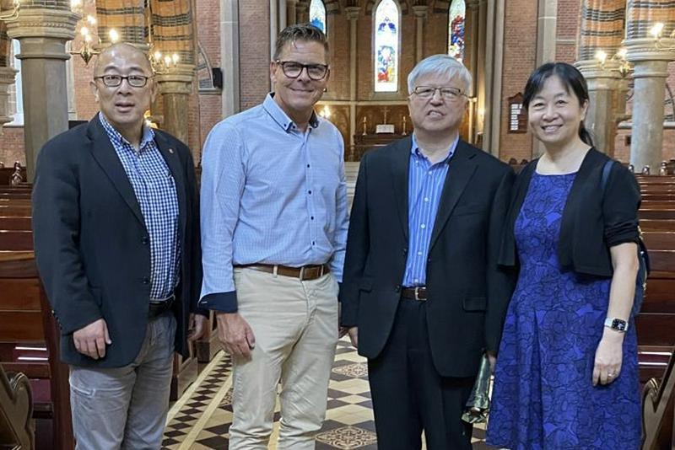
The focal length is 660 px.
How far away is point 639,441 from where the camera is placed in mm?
2014

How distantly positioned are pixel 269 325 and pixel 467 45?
22.6m

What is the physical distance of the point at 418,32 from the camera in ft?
79.8

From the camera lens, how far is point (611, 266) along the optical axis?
1.98 meters

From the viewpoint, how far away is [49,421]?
9.46 feet

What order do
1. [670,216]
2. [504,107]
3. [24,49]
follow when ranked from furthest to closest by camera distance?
[504,107]
[24,49]
[670,216]

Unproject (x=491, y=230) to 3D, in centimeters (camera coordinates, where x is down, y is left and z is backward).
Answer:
(2, -51, -218)

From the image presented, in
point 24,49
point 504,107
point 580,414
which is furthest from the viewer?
point 504,107

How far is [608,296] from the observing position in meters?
1.99

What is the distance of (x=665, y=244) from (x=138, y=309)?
268cm

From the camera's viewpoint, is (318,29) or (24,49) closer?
(318,29)

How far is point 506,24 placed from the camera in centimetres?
1686

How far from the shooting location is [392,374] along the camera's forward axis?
7.55 ft

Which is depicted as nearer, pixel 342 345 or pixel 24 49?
pixel 342 345

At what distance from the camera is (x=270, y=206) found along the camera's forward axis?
2283 millimetres

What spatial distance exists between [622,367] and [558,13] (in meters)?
16.3

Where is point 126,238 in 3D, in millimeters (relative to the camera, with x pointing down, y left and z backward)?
(42, 674, -2121)

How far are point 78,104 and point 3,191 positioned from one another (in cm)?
1060

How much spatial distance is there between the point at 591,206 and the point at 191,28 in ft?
42.8

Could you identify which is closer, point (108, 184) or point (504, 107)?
point (108, 184)

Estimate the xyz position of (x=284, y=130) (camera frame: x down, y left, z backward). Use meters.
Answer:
(-0.33, 0.18, -2.32)

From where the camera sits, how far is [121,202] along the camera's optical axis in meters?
2.11

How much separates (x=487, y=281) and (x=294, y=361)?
0.75 m
